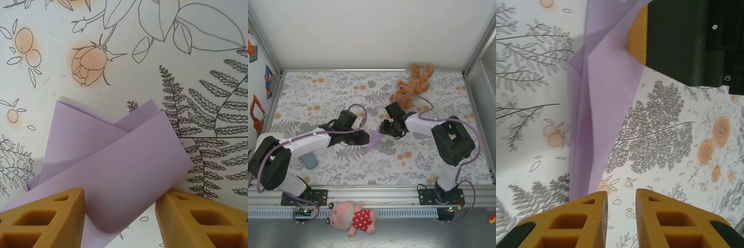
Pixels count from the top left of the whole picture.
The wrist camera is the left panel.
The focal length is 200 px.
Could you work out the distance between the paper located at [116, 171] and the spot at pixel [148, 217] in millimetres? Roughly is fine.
They're about 32 millimetres apart.

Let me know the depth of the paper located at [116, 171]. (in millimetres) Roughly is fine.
The depth is 84 millimetres.

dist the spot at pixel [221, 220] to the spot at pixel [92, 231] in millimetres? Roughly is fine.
roughly 54 millimetres

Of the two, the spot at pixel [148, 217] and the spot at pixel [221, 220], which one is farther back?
The spot at pixel [148, 217], I'd say.

